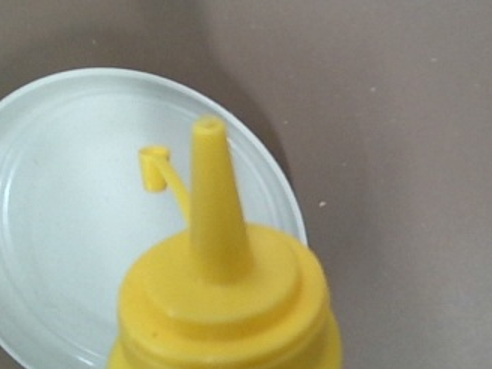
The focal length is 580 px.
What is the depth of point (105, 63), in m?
0.297
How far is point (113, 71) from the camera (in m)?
0.272
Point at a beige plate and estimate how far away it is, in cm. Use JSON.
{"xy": [47, 212], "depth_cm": 32.2}
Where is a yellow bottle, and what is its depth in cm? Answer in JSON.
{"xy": [222, 324], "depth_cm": 9.6}
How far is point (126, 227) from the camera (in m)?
0.321
